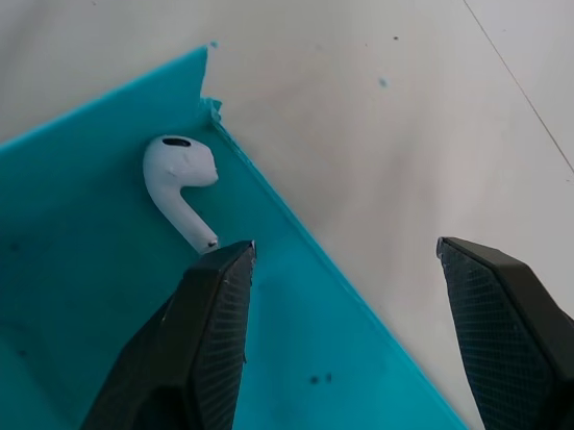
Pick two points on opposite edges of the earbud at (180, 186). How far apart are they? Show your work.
True size ≈ 2.7 cm
Edge pixels: (180, 136), (180, 231)
Size in pixels = 231 - 136 = 95 px
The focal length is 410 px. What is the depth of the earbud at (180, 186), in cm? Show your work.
Depth = focal length * true size / size in pixels = 410 * 2.7 / 95 = 11.7 cm
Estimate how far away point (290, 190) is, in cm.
14.1
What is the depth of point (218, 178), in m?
0.130
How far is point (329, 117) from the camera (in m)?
0.160
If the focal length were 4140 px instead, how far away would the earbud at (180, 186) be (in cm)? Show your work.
Depth = focal length * true size / size in pixels = 4140 * 2.7 / 95 = 117.7 cm
